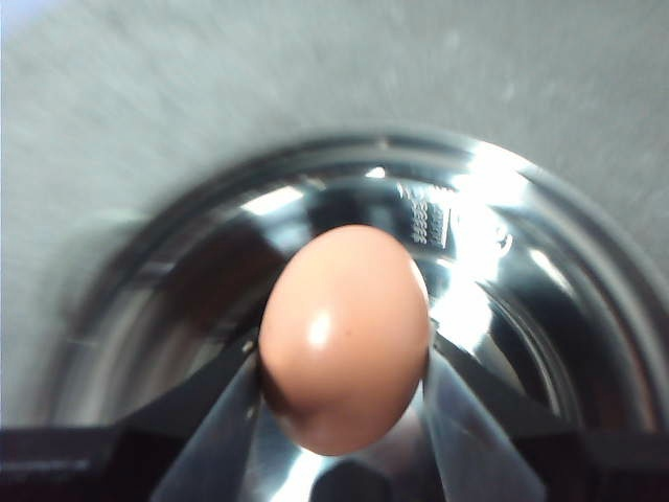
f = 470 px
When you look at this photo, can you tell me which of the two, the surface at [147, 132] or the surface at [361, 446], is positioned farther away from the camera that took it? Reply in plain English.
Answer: Of the pair the surface at [147, 132] and the surface at [361, 446], the one farther out is the surface at [147, 132].
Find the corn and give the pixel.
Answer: This photo doesn't show any corn.
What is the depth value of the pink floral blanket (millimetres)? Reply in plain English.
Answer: I'd need a view that shows the pink floral blanket, and this one doesn't.
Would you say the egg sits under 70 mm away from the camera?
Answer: Nope
